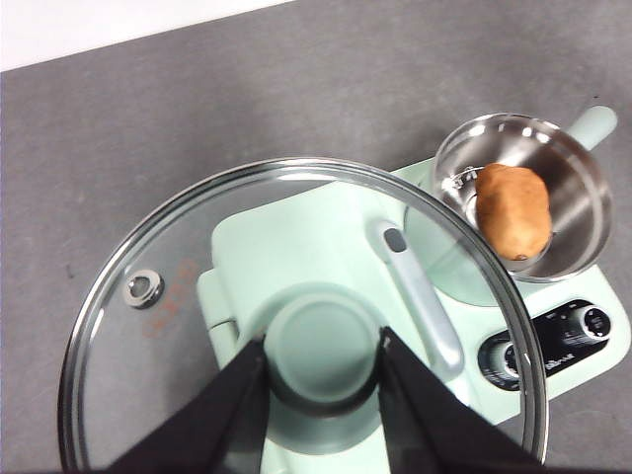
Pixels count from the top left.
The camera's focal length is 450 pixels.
Input: Distance from camera: which is greater, the lid at 297,252 or the potato?
[1] the potato
[2] the lid
Output: 1
Input: Find the distance between the knob at 587,325 and the camera.
[1] 16.1 inches
[2] 25.5 inches
Output: 1
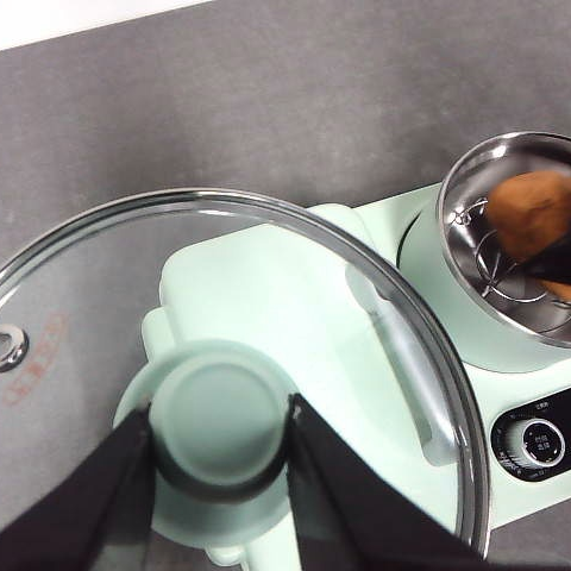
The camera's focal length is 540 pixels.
Input: Find the distance between the orange-brown potato and the camera.
[1] 14.9 inches
[2] 7.6 inches
Output: 1
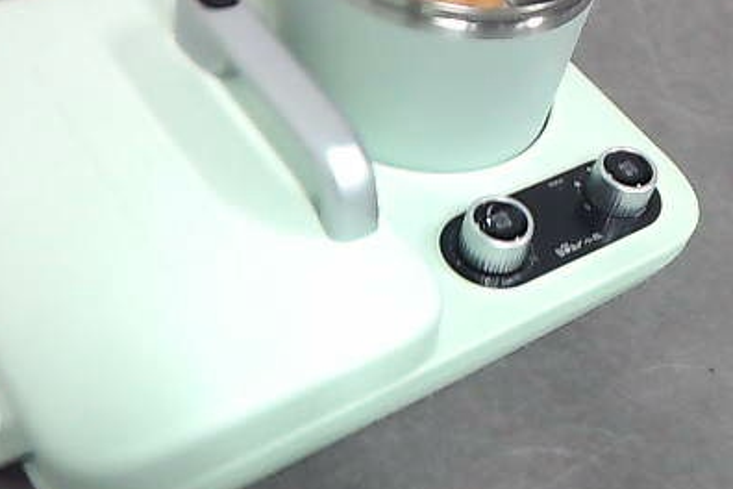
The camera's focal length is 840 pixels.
Input: Find the distance between the knob at 496,230 and the camera.
[1] 9.6 inches
[2] 15.4 inches
[3] 24.7 inches
Output: 2
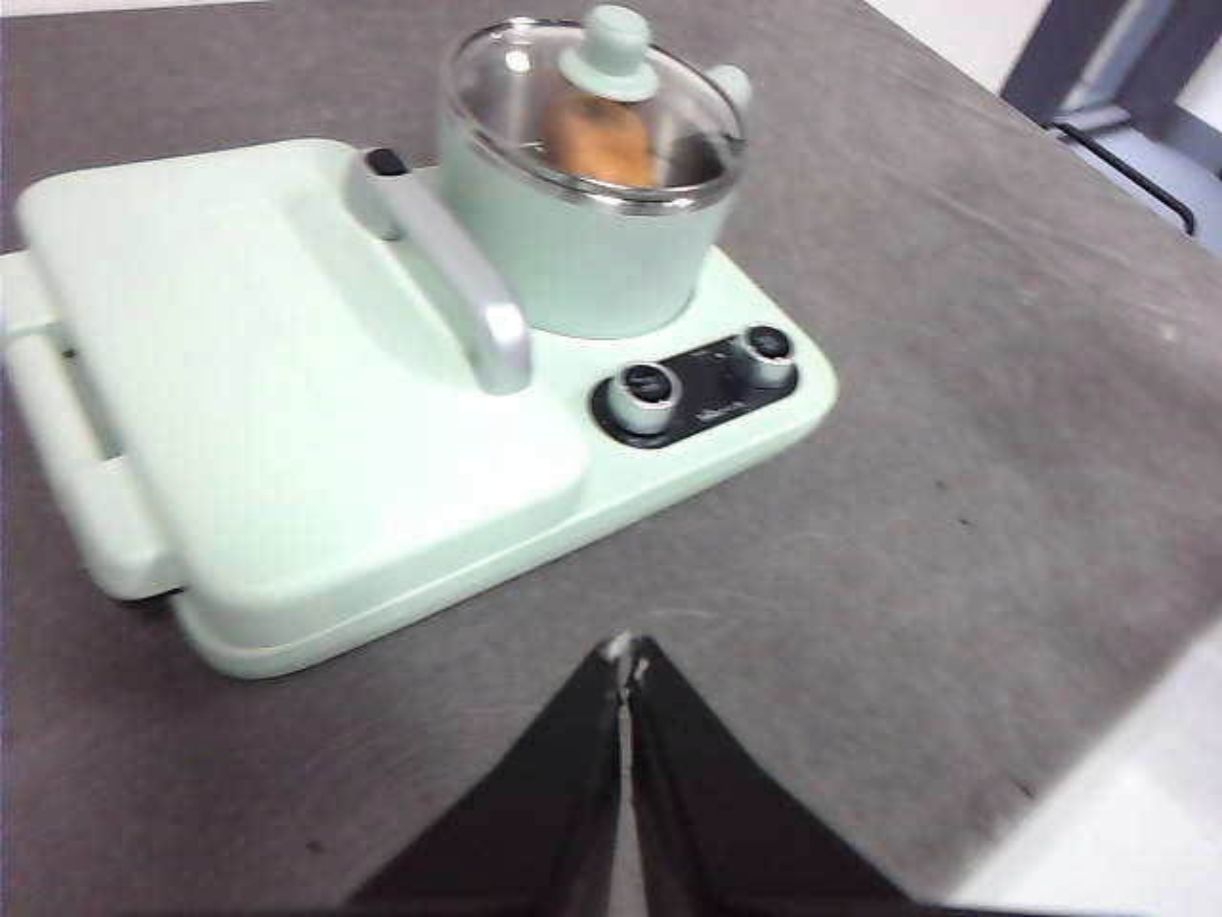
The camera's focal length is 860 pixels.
Input: Find the distance between the knob at 642,392 and the camera.
[1] 2.1 inches
[2] 4.2 inches
[3] 8.4 inches
[4] 16.5 inches
Output: 4
